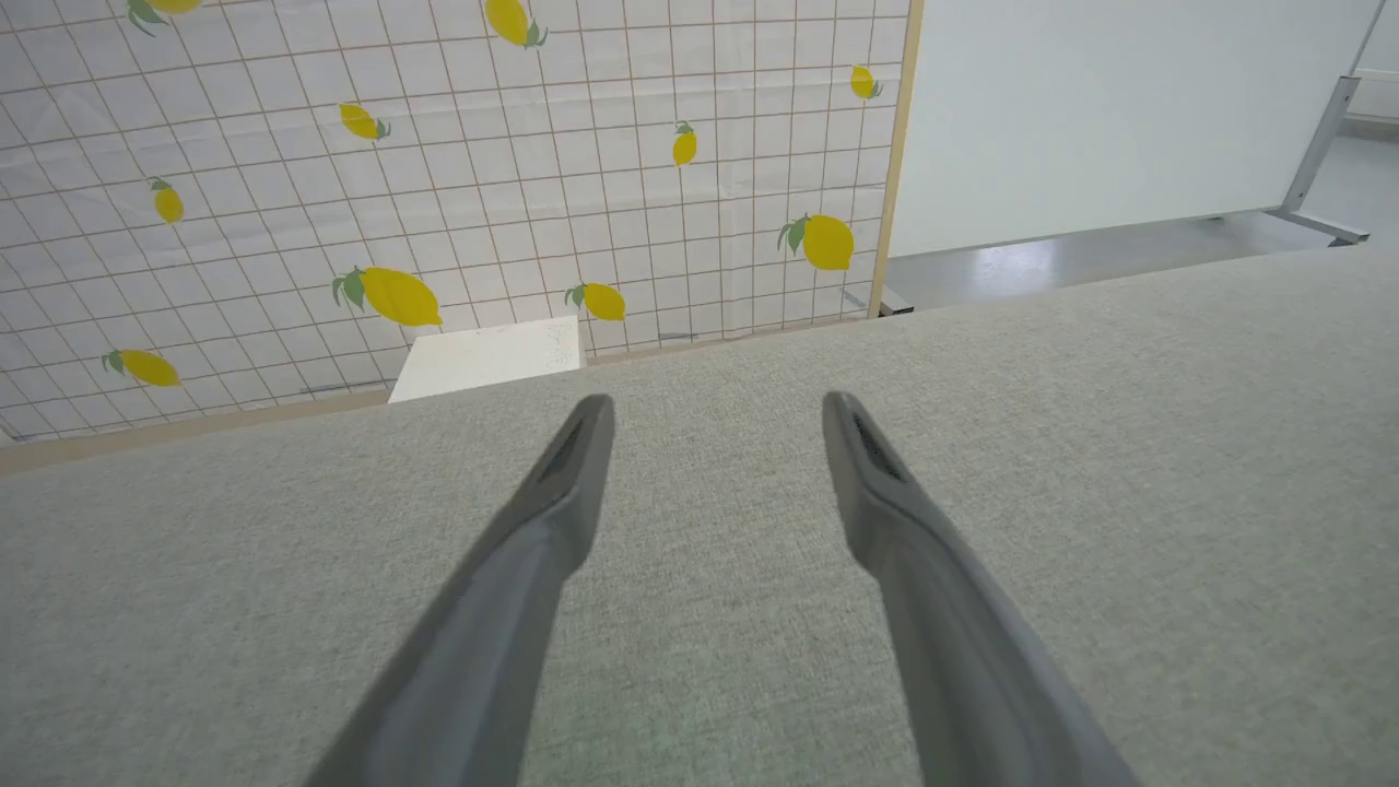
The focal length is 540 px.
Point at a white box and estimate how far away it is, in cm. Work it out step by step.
Pixel: (486, 360)
Opposite edges: (401, 370), (580, 338)
Size in the image = sqrt((580 - 401)^2 + (370 - 338)^2) = 182 px
True size: about 22.9 cm
Distance from the camera = focal length * true size / size in the image = 540 * 22.9 / 182 = 67.9 cm
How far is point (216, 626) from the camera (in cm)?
15.8
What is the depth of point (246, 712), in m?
0.134
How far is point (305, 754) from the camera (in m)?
0.125
